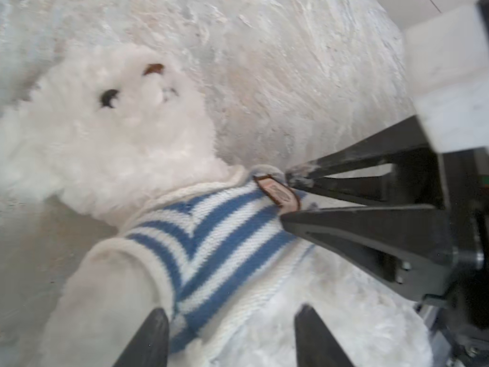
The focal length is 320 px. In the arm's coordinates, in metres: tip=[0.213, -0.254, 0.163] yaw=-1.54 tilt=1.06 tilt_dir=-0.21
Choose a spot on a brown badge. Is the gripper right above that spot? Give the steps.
Brown badge: at (276, 191)
Spot straight below the gripper: (137, 338)
Offset right in the picture ~ 0.064 m
Offset up in the picture ~ 0.076 m
Picture right, in the arm's axes = (cos(yaw), sin(yaw)) = (cos(-1.54), sin(-1.54)) = (0.031, -1.000)
Picture up, in the arm's axes = (-sin(yaw), cos(yaw)) = (1.000, 0.031)
Move = offset right * picture right + offset up * picture up = 0.064 * (0.031, -1.000) + 0.076 * (1.000, 0.031) = (0.078, -0.062) m
Target = tip + move = (0.213, -0.254) + (0.078, -0.062) = (0.291, -0.316) m
Distance to move = sqrt(0.078**2 + (-0.062)**2) = 0.100 m
Lined up (within 0.02 m)? 0.100 >= 0.02, so no
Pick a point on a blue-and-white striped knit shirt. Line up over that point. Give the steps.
Blue-and-white striped knit shirt: at (213, 246)
Spot straight below the gripper: (137, 338)
Offset right in the picture ~ 0.021 m
Offset up in the picture ~ 0.038 m
Picture right, in the arm's axes = (cos(yaw), sin(yaw)) = (cos(-1.54), sin(-1.54)) = (0.031, -1.000)
Picture up, in the arm's axes = (-sin(yaw), cos(yaw)) = (1.000, 0.031)
Move = offset right * picture right + offset up * picture up = 0.021 * (0.031, -1.000) + 0.038 * (1.000, 0.031) = (0.039, -0.020) m
Target = tip + move = (0.213, -0.254) + (0.039, -0.020) = (0.252, -0.274) m
Distance to move = sqrt(0.039**2 + (-0.020)**2) = 0.044 m
Lined up to begin with (within 0.02 m)? 0.044 >= 0.02, so no
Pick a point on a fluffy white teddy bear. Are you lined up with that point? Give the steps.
Fluffy white teddy bear: at (106, 142)
Spot straight below the gripper: (137, 338)
Offset right in the picture ~ -0.044 m
Offset up in the picture ~ 0.089 m
Picture right, in the arm's axes = (cos(yaw), sin(yaw)) = (cos(-1.54), sin(-1.54)) = (0.031, -1.000)
Picture up, in the arm's axes = (-sin(yaw), cos(yaw)) = (1.000, 0.031)
Move = offset right * picture right + offset up * picture up = -0.044 * (0.031, -1.000) + 0.089 * (1.000, 0.031) = (0.088, 0.047) m
Target = tip + move = (0.213, -0.254) + (0.088, 0.047) = (0.301, -0.207) m
Distance to move = sqrt(0.088**2 + 0.047**2) = 0.100 m
Lined up (within 0.02 m)? 0.100 >= 0.02, so no
